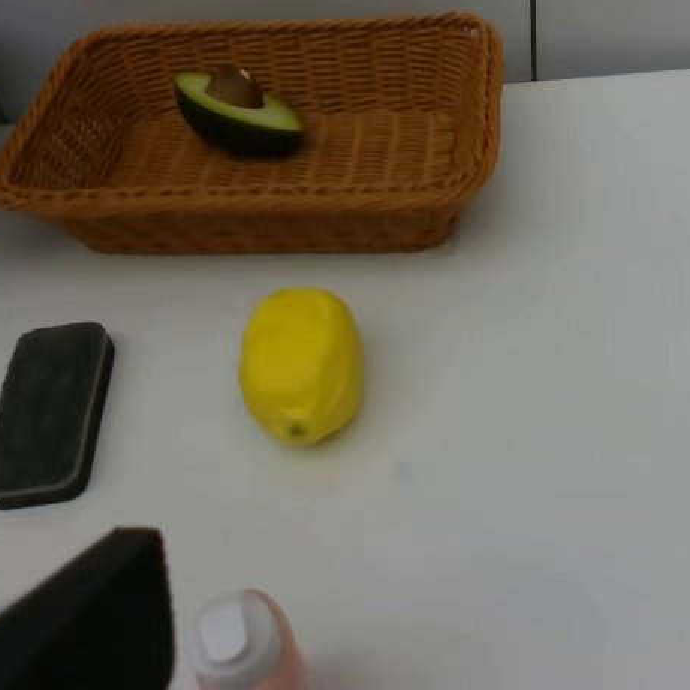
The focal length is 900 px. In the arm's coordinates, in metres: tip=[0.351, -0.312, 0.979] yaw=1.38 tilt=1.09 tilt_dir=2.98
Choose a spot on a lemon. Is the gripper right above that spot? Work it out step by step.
Lemon: pixel (301, 364)
Going straight down, the gripper lands: below the picture
Gap right in the picture: about -0.089 m
Gap up in the picture: about 0.208 m
Picture right, in the arm's axes = (cos(yaw), sin(yaw)) = (cos(1.38), sin(1.38)) = (0.190, 0.982)
Picture up, in the arm's axes = (-sin(yaw), cos(yaw)) = (-0.982, 0.190)
Move = gap right * picture right + gap up * picture up = -0.089 * (0.190, 0.982) + 0.208 * (-0.982, 0.190) = (-0.221, -0.048) m
Target = tip + move = (0.351, -0.312) + (-0.221, -0.048) = (0.130, -0.360) m
Length of the move = sqrt((-0.221)^2 + (-0.048)^2) = 0.226 m
Lined up (within 0.02 m)? 0.226 >= 0.02, so no
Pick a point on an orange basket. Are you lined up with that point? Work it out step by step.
Orange basket: pixel (280, 229)
Going straight down, the gripper lands: below the picture
Gap right in the picture: about -0.118 m
Gap up in the picture: about 0.327 m
Picture right, in the arm's axes = (cos(yaw), sin(yaw)) = (cos(1.38), sin(1.38)) = (0.190, 0.982)
Picture up, in the arm's axes = (-sin(yaw), cos(yaw)) = (-0.982, 0.190)
Move = gap right * picture right + gap up * picture up = -0.118 * (0.190, 0.982) + 0.327 * (-0.982, 0.190) = (-0.344, -0.054) m
Target = tip + move = (0.351, -0.312) + (-0.344, -0.054) = (0.007, -0.366) m
Length of the move = sqrt((-0.344)^2 + (-0.054)^2) = 0.348 m
Lined up (within 0.02 m)? 0.348 >= 0.02, so no
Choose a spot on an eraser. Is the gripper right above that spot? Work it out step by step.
Eraser: pixel (48, 415)
Going straight down, the gripper lands: below the picture
Gap right in the picture: about -0.224 m
Gap up in the picture: about 0.210 m
Picture right, in the arm's axes = (cos(yaw), sin(yaw)) = (cos(1.38), sin(1.38)) = (0.190, 0.982)
Picture up, in the arm's axes = (-sin(yaw), cos(yaw)) = (-0.982, 0.190)
Move = gap right * picture right + gap up * picture up = -0.224 * (0.190, 0.982) + 0.210 * (-0.982, 0.190) = (-0.249, -0.180) m
Target = tip + move = (0.351, -0.312) + (-0.249, -0.180) = (0.102, -0.492) m
Length of the move = sqrt((-0.249)^2 + (-0.180)^2) = 0.307 m
Lined up (within 0.02 m)? 0.307 >= 0.02, so no
